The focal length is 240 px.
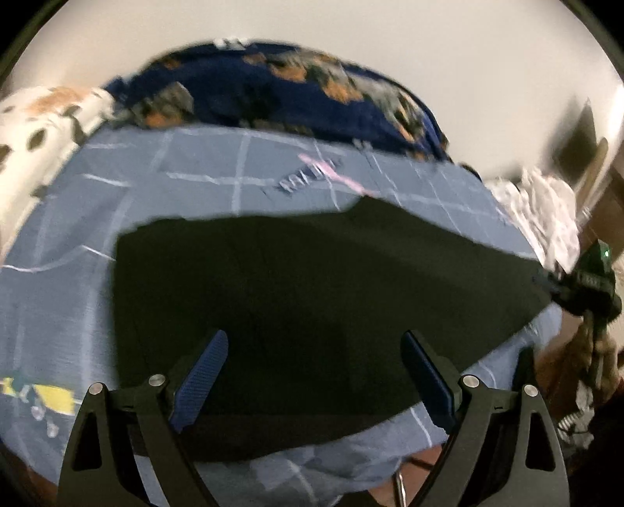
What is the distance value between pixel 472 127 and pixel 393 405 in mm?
970

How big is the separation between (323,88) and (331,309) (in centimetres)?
39.7

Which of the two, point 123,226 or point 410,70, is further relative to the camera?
point 410,70

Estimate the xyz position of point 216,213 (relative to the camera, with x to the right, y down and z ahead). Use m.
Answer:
(-0.099, -0.051, 0.229)

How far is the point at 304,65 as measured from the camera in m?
0.35

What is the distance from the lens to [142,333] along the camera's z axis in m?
0.12

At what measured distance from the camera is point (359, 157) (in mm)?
412

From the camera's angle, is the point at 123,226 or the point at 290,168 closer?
the point at 123,226

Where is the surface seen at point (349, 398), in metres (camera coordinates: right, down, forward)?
(0.025, 0.094, 0.149)

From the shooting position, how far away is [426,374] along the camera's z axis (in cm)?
8.0

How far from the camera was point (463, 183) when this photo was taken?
57.8 cm

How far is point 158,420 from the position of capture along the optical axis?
0.05 metres

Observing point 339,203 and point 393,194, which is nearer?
point 339,203

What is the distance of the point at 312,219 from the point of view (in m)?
0.23

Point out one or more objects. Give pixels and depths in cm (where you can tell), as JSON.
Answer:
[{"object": "dark blue floral blanket", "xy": [281, 90], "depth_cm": 33.1}, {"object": "white patterned pillow", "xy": [43, 128]}, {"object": "plain wall", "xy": [351, 23]}, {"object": "blue checked bedsheet", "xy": [195, 172], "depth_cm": 25.9}]

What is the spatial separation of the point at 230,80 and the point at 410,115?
15.19 inches

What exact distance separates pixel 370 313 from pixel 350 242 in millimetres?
73

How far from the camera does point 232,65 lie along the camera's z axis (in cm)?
30.0
